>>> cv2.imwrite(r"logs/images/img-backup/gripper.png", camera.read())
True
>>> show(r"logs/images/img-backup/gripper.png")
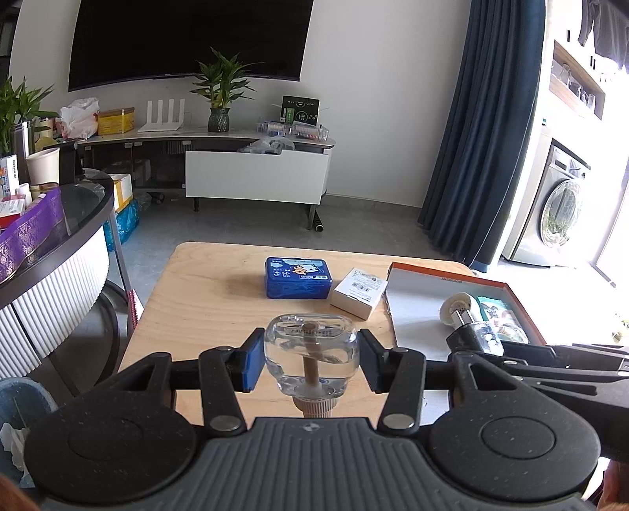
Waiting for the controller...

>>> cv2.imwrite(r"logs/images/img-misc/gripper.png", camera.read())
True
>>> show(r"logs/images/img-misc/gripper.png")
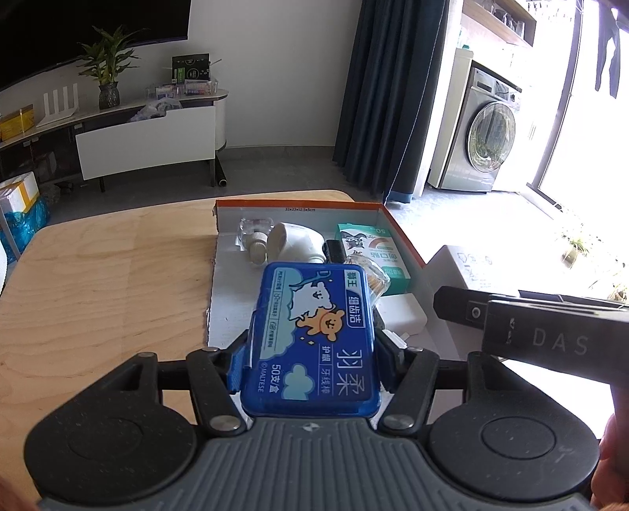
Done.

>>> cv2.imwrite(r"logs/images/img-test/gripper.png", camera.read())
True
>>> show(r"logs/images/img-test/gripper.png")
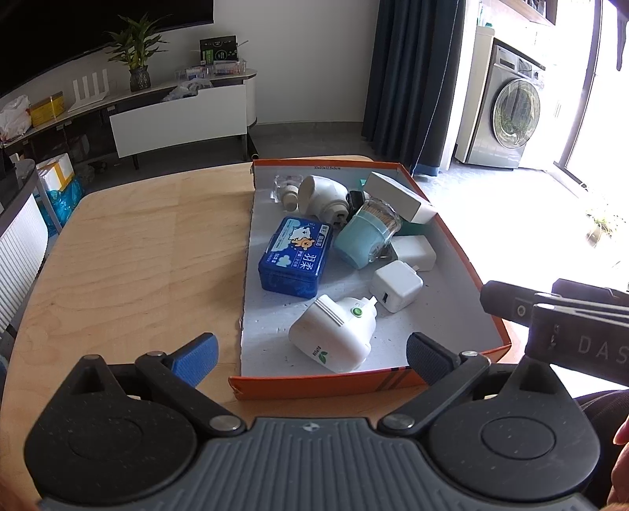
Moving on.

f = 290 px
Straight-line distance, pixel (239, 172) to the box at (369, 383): 39.1 cm.
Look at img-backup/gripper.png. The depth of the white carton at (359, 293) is 38.6 cm.
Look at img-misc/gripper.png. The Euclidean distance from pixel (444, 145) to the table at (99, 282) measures 171.3 cm.
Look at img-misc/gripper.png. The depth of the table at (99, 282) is 26.8 cm.
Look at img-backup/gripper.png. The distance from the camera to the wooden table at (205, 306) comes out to 35.2 cm.
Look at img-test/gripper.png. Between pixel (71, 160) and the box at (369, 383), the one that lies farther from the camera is pixel (71, 160).
